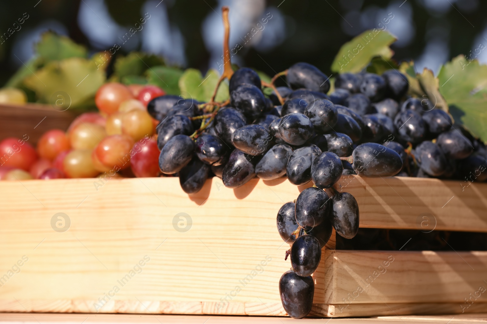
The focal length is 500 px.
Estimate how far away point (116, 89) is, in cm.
37.1
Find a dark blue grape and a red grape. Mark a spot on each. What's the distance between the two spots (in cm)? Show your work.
Dark blue grape: pixel (376, 160), depth ~ 23.4 cm
Red grape: pixel (114, 151), depth ~ 30.2 cm
Gap in the image plane ~ 14.1 cm
Depth gap = 30.2 - 23.4 = 6.8 cm
Distance = sqrt(gap in the image plane**2 + depth gap**2) = sqrt(14.1**2 + 6.8**2) = 15.7 cm
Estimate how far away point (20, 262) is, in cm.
30.1
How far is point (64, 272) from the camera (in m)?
0.294
